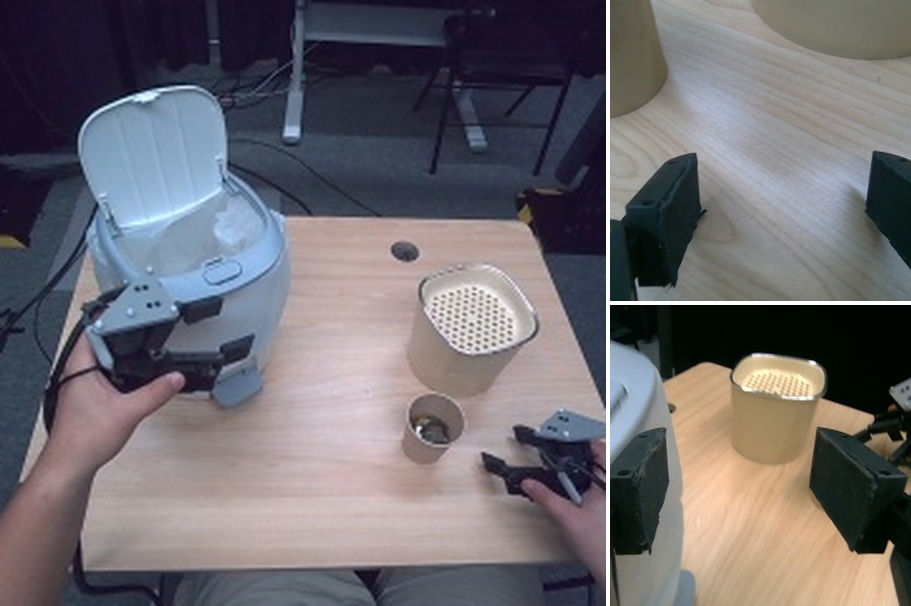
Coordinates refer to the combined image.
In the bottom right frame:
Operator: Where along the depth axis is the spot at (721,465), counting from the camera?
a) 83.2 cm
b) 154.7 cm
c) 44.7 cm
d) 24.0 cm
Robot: c
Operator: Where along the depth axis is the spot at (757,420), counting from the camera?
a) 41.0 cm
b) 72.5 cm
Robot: a
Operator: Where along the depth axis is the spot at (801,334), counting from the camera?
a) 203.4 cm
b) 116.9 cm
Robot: b
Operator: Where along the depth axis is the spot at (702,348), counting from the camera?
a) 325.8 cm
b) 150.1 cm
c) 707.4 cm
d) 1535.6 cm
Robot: b
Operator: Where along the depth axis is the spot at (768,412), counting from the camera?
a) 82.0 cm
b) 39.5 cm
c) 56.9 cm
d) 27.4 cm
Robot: b
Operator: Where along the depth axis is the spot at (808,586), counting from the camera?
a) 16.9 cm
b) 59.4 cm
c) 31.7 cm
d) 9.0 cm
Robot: c
